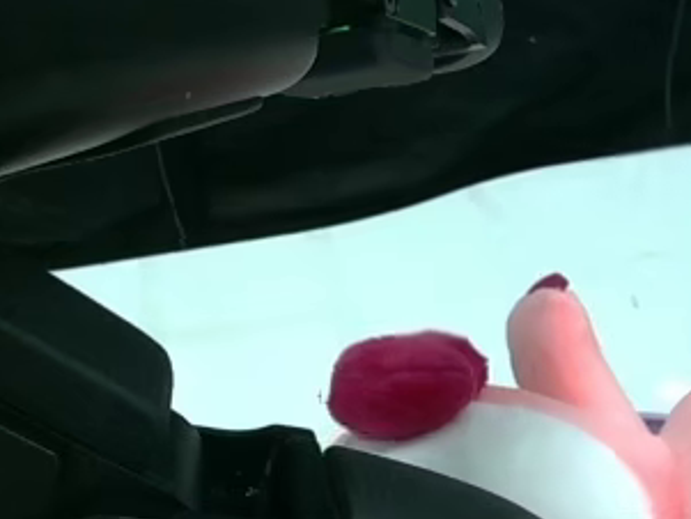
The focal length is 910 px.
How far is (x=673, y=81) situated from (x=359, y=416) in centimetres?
72.1

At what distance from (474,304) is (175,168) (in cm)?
44.4

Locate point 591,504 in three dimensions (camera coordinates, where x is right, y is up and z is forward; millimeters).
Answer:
(46, -46, 169)

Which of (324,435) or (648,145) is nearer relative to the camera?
(324,435)

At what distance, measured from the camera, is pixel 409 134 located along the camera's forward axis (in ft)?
2.702

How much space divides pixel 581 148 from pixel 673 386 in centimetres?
50.8

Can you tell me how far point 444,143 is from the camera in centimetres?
83.0

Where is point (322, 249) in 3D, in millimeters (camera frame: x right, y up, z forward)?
(-13, 5, 490)

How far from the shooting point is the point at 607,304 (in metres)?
0.424

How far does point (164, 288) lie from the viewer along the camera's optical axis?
1.529 feet

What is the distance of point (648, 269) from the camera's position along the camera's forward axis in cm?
44.6

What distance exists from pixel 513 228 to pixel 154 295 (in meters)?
0.193

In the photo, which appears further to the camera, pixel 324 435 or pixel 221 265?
pixel 221 265

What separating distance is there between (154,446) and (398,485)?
0.032 m

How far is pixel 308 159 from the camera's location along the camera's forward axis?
0.826 m

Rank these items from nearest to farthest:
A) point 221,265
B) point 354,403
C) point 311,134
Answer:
point 354,403, point 221,265, point 311,134

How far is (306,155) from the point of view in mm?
824

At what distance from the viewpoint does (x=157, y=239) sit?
82.8cm

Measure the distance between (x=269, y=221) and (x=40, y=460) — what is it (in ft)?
2.487

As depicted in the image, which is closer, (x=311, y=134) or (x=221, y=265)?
(x=221, y=265)

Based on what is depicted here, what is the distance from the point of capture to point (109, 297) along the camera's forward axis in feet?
1.505

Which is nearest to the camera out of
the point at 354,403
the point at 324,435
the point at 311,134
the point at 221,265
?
the point at 354,403

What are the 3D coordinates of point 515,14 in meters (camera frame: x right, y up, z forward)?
(0.144, 0.208, 0.790)
